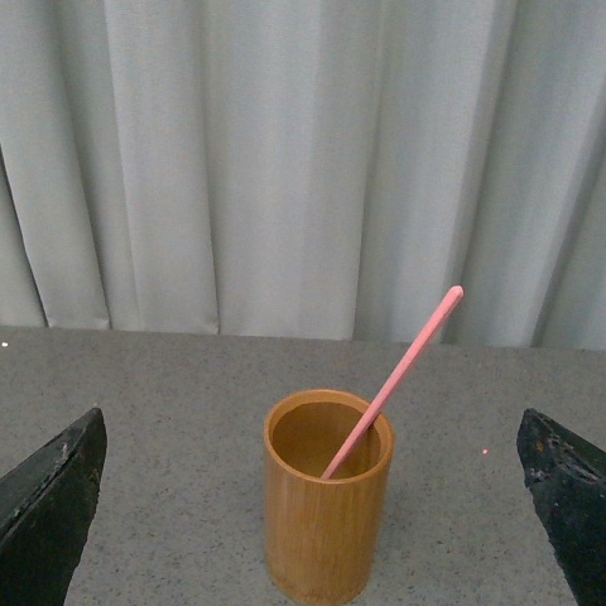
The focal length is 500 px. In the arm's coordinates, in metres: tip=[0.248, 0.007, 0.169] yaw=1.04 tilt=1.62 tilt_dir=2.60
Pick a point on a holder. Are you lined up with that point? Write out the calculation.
Holder: at (326, 524)
Going straight down, the gripper lands: below the image
Gap right in the image ≈ 0.026 m
Gap up in the image ≈ 0.128 m
Image right, in the arm's axes = (cos(yaw), sin(yaw)) = (cos(1.04), sin(1.04)) = (0.506, 0.862)
Image up, in the arm's axes = (-sin(yaw), cos(yaw)) = (-0.862, 0.506)
Move = gap right × image right + gap up × image up = 0.026 × (0.506, 0.862) + 0.128 × (-0.862, 0.506) = (-0.097, 0.087) m
Goal = tip + move = (0.248, 0.007) + (-0.097, 0.087) = (0.151, 0.094) m
Distance to move = √((-0.097)² + 0.087²) = 0.130 m
Lined up (within 0.02 m)? 0.130 ≥ 0.02, so no
